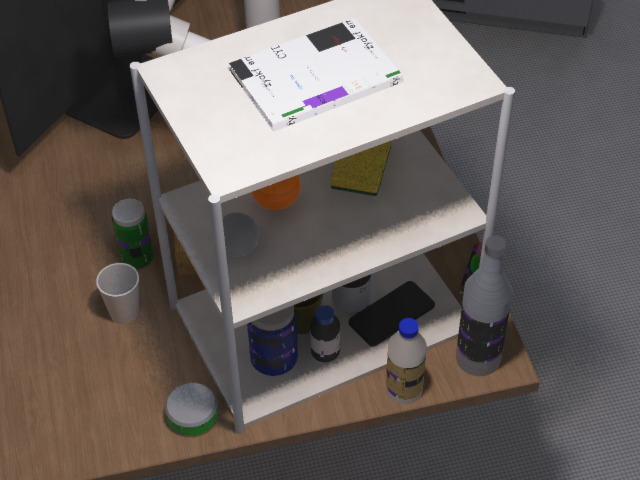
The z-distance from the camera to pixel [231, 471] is 2.80 metres.
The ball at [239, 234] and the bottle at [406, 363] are 0.35 metres apart.
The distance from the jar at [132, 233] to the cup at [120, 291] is 0.10 metres.
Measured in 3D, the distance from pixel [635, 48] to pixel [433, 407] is 1.97 metres.
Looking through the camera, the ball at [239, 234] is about 1.84 metres away.
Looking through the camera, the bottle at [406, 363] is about 1.97 metres away.
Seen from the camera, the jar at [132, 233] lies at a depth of 2.16 metres.
